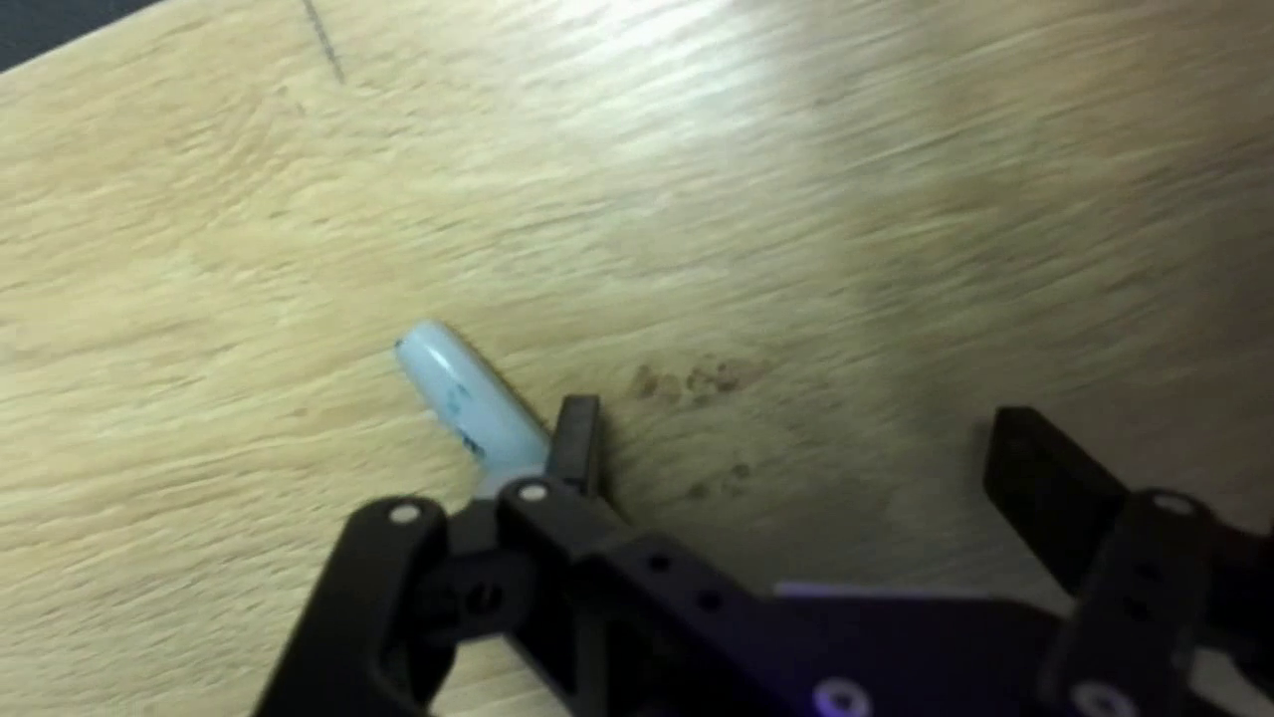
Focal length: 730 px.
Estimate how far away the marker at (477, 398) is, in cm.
16.8
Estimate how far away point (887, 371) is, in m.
0.175
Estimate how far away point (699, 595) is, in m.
0.087
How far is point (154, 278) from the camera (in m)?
0.171
